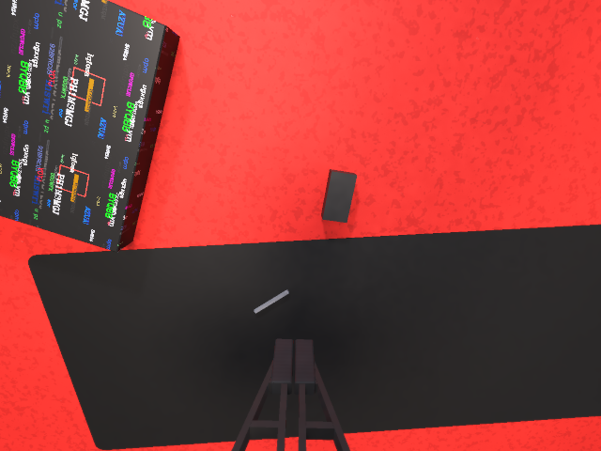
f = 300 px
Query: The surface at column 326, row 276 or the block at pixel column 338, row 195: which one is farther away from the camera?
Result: the surface at column 326, row 276
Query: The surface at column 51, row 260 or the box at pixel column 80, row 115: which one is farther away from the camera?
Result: the surface at column 51, row 260
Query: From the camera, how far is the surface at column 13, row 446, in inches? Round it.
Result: 12 inches
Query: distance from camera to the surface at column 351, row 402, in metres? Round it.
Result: 0.31 metres
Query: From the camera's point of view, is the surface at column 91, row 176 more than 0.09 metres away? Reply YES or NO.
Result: YES
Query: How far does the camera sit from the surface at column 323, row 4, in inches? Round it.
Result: 8 inches
